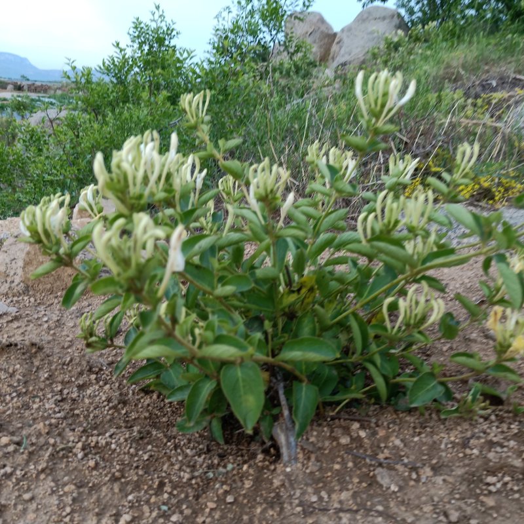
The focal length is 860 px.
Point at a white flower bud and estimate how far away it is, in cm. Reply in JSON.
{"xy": [173, 257], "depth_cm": 53.6}
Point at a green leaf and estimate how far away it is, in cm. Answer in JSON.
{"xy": [243, 392], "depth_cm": 62.7}
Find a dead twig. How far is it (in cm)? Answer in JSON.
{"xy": [384, 460], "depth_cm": 73.6}
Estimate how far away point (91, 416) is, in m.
0.847
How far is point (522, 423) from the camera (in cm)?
75.9
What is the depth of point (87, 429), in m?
0.826
